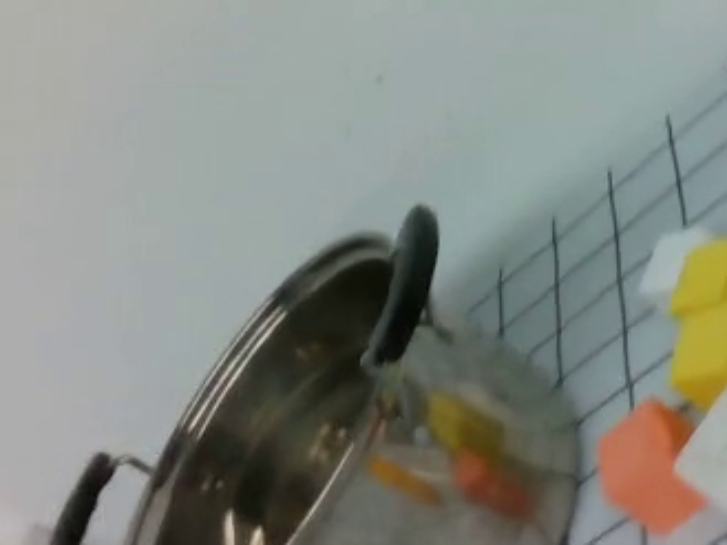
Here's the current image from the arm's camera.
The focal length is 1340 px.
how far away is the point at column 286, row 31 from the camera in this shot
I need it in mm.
784 millimeters
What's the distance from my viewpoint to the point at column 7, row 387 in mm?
975 millimeters
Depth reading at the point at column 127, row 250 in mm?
892 millimeters
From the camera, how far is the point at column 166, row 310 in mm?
922 millimeters
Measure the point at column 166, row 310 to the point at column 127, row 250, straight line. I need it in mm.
54 millimeters
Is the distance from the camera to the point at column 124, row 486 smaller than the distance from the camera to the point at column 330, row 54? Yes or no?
No
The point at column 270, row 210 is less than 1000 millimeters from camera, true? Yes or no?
Yes
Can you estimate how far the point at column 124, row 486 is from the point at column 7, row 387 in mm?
117 millimeters
